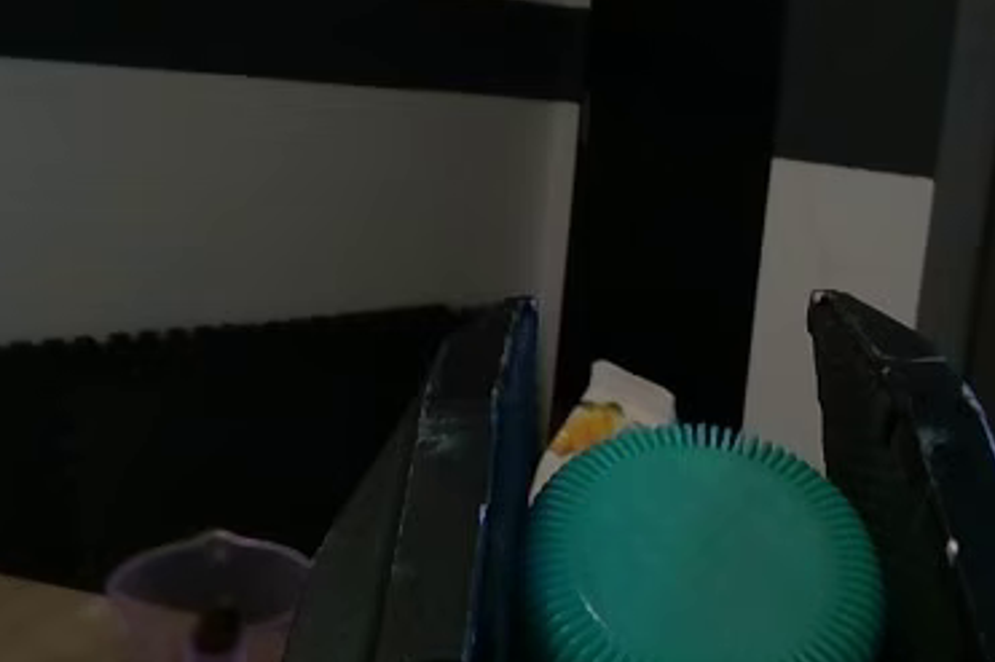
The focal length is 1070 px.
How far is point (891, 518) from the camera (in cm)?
8.1
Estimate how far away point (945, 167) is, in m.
0.894
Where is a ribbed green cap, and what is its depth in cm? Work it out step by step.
Location: (701, 631)
Endpoints: (521, 631), (878, 631)
Span in pixels = 878 - 521 = 357 px
Actual span ~ 2.5 cm
Distance = focal length * actual span / span in pixels = 1070 * 2.5 / 357 = 7.5 cm
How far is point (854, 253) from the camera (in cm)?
94.8
